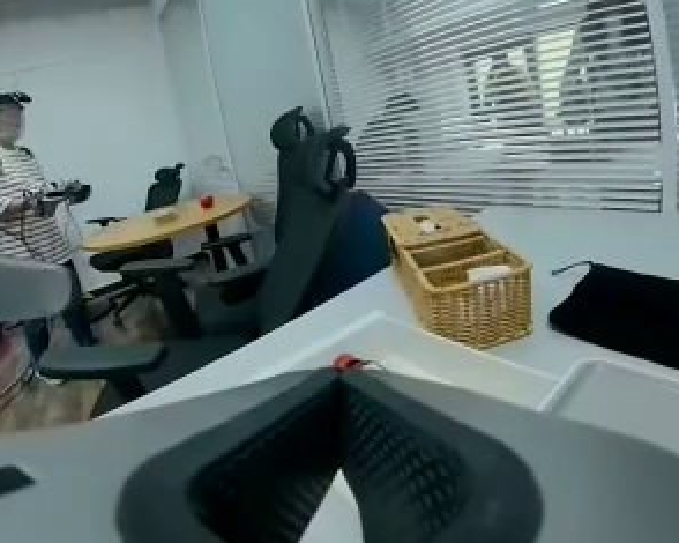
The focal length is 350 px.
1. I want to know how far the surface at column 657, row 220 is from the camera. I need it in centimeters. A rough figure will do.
approximately 52 centimeters
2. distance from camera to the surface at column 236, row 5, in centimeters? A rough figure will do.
approximately 138 centimeters
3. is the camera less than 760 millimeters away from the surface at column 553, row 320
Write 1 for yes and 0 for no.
1
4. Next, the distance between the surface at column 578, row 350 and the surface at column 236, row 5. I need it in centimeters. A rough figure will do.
approximately 191 centimeters
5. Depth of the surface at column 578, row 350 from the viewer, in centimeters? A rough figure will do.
approximately 34 centimeters
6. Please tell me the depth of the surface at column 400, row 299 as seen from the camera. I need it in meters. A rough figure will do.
approximately 0.54 meters
